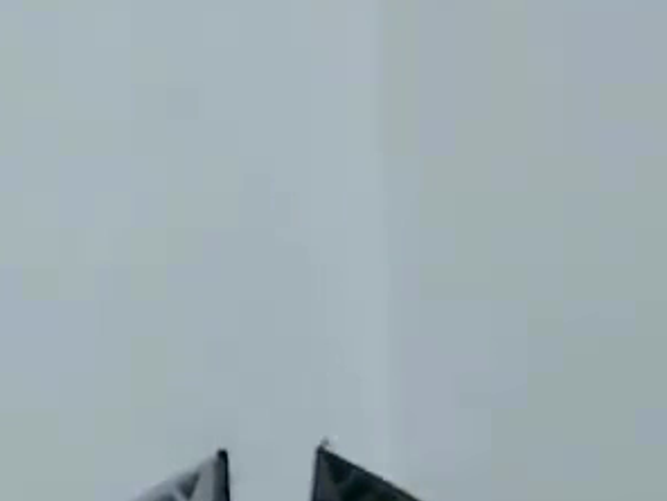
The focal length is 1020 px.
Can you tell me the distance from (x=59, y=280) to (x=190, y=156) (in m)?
0.086

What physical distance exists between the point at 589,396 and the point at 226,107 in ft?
0.782

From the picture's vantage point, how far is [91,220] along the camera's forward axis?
17.32 inches

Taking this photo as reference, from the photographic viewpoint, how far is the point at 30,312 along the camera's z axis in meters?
0.420

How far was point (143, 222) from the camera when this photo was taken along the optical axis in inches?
17.92

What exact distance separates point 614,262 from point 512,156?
0.075 meters

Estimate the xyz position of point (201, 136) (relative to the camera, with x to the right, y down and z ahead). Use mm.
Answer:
(-61, -53, 477)

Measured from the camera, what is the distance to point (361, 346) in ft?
1.760

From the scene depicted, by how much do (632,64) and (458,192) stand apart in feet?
0.374

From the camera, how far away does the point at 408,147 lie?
56.4 centimetres

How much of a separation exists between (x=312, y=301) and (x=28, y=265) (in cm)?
15.1

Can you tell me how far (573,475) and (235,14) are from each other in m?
0.296

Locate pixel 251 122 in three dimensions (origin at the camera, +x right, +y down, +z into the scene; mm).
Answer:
(-40, -61, 496)

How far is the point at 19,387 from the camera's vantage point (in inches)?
16.34

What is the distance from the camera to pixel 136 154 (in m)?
0.455

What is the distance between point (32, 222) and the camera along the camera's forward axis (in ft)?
1.388

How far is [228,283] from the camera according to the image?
0.483 metres

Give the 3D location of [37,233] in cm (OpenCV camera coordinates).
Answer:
(-12.3, -0.7, 42.4)
